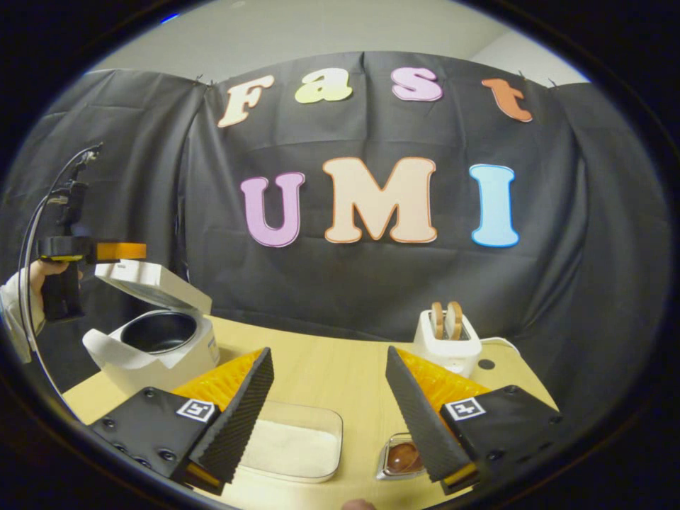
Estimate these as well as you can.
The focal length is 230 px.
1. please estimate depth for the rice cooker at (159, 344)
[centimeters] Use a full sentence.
Measured from the camera, the rice cooker at (159, 344) is 38.0 cm away.
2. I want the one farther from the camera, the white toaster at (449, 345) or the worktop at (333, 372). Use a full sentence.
Checking the white toaster at (449, 345) against the worktop at (333, 372), the farther from the camera turns out to be the worktop.
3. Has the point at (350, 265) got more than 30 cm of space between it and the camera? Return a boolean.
True
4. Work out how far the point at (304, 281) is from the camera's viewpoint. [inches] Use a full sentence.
The range from the camera to the point at (304, 281) is 30.5 in.
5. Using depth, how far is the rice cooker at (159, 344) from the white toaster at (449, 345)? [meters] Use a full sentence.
A string stretched from the rice cooker at (159, 344) to the white toaster at (449, 345) would measure 0.645 m.
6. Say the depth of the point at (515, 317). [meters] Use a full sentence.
From where the picture was taken, the point at (515, 317) is about 0.588 m away.
